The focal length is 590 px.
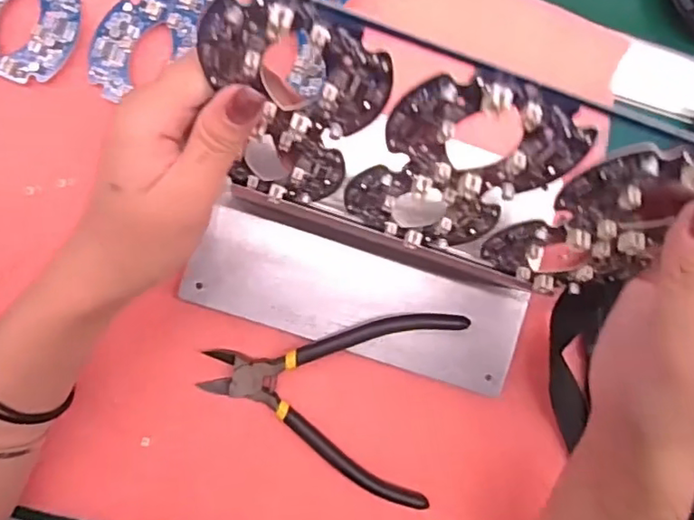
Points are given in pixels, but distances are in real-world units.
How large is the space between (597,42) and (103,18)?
303mm

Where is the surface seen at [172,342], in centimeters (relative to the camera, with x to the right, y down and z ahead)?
(-10.2, 4.7, 34.5)

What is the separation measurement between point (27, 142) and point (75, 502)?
0.21 metres

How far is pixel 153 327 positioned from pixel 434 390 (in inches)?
6.75

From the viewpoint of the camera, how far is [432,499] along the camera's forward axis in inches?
14.54

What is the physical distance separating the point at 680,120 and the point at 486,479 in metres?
0.27

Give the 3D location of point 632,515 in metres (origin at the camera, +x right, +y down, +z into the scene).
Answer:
(0.126, 0.111, 0.278)

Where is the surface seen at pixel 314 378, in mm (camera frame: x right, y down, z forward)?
(-20, 69, 358)

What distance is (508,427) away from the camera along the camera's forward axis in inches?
14.67

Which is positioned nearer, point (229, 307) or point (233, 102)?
point (233, 102)

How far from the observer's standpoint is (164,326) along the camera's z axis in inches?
13.51

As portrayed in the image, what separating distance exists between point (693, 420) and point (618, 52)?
0.24 meters

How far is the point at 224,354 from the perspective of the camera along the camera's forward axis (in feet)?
1.14

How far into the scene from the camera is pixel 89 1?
32.9 centimetres

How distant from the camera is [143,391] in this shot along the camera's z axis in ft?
1.14

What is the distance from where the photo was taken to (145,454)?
350 mm

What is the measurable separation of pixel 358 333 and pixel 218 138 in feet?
0.55

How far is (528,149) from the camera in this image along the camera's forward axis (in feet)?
0.68

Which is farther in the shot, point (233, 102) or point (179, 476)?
point (179, 476)

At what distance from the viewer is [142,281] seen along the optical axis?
0.25 metres
